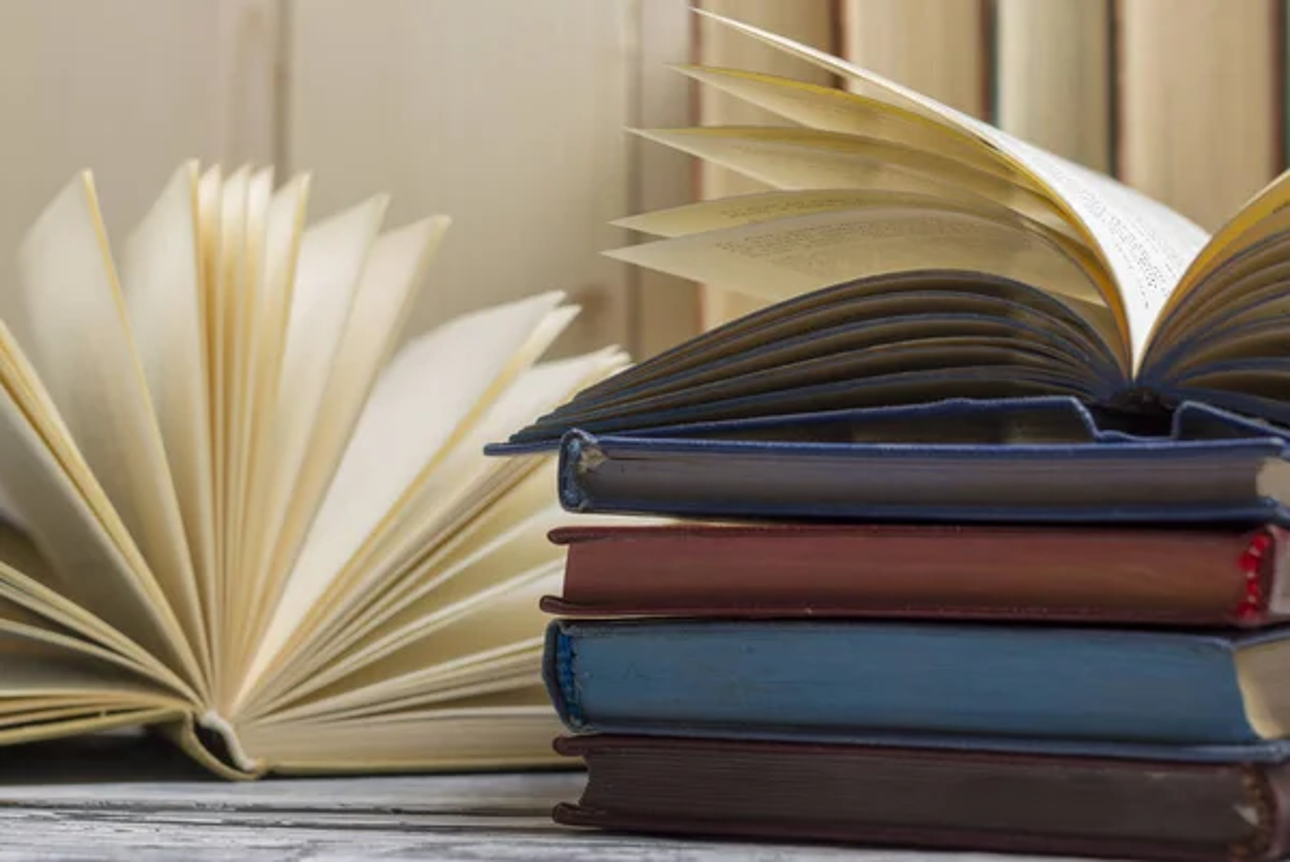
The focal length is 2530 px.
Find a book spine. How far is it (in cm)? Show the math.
Location: (562, 676)
Edge pixels: (553, 622), (570, 729)
Apparent span = √((570 − 553)² + (729 − 622)²) = 108 px
Actual span ≈ 2.5 cm
Depth = focal length × actual span / apparent span = 2530 × 2.5 / 108 = 58.6 cm
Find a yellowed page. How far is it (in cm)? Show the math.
Location: (177, 364)
Edge pixels: (177, 170), (207, 673)
Apparent span = √((207 − 177)² + (673 − 170)²) = 504 px
Actual span ≈ 13.7 cm
Depth = focal length × actual span / apparent span = 2530 × 13.7 / 504 = 68.8 cm
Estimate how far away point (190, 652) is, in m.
0.651
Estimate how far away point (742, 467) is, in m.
0.550
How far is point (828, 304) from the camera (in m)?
0.567
